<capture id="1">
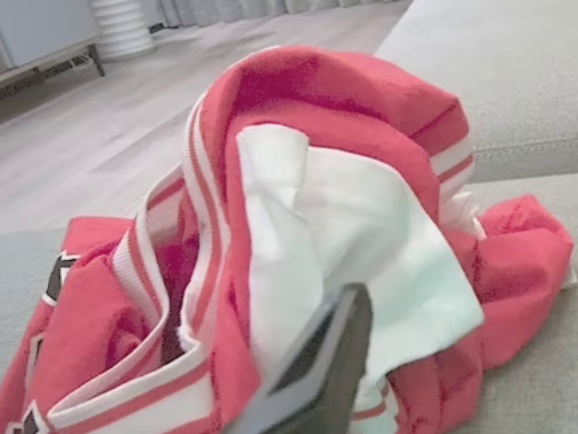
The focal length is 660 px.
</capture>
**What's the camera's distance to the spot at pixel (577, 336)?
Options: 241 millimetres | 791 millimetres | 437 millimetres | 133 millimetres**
241 millimetres

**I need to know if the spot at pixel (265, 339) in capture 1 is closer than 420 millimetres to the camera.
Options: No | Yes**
Yes

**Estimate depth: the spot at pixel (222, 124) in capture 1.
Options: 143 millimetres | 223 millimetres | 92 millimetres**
223 millimetres

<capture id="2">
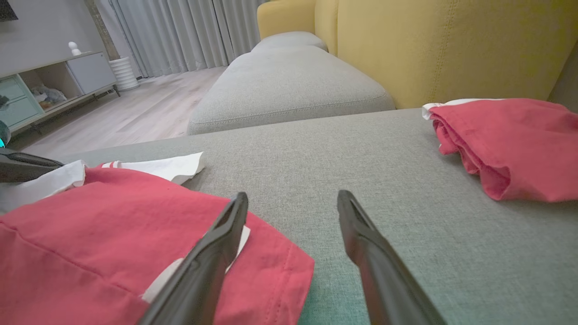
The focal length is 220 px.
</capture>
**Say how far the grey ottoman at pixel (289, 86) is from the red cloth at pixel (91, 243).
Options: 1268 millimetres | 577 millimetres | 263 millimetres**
577 millimetres

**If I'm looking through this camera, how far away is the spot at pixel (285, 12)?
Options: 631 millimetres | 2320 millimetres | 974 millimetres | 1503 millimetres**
2320 millimetres

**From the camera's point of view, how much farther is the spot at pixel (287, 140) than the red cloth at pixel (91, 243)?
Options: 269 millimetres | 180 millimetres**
180 millimetres

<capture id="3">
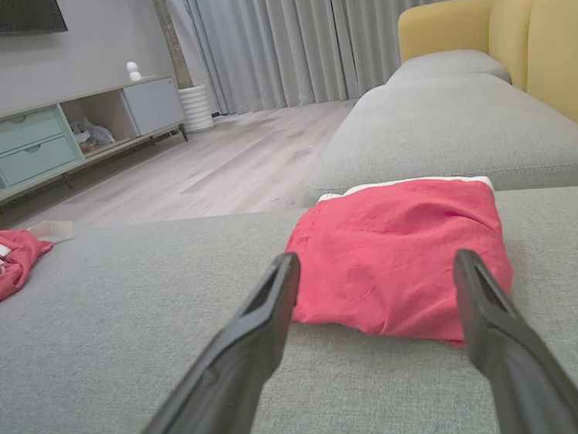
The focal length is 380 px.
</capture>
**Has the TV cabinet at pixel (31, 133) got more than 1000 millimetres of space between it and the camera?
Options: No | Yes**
Yes

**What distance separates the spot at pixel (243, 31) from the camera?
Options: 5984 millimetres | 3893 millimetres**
3893 millimetres

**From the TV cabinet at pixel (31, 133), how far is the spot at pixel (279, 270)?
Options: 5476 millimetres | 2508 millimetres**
2508 millimetres

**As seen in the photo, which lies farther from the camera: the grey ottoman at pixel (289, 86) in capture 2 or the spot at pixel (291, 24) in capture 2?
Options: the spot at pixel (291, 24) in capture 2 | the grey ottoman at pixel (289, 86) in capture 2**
the spot at pixel (291, 24) in capture 2

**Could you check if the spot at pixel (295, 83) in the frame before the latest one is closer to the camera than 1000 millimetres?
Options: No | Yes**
Yes

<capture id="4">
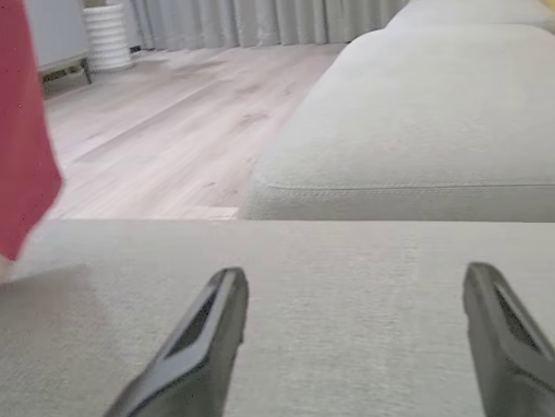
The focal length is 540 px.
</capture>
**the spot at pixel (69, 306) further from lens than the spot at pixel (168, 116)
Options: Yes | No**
No

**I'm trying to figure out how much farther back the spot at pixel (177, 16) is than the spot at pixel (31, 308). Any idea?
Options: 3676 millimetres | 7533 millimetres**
3676 millimetres

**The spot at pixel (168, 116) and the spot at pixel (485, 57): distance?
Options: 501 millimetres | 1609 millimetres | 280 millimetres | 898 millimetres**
1609 millimetres

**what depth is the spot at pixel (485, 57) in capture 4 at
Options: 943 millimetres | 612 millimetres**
943 millimetres

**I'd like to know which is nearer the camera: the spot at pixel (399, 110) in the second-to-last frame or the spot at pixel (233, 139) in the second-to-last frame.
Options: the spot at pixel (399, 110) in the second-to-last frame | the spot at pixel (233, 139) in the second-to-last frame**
the spot at pixel (399, 110) in the second-to-last frame

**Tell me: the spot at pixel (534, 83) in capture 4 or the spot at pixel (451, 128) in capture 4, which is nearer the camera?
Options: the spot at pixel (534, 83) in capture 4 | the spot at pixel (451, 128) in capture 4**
the spot at pixel (451, 128) in capture 4

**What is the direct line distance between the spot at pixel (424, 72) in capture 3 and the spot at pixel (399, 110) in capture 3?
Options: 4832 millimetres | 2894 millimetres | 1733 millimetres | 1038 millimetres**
1038 millimetres

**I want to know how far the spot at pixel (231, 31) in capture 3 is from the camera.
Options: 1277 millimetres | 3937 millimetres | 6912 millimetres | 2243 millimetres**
3937 millimetres

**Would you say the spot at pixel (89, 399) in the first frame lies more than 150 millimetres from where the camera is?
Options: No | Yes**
Yes

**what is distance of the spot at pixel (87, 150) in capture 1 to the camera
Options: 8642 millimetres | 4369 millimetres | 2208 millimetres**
2208 millimetres

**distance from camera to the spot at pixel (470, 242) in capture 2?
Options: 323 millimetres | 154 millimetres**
154 millimetres

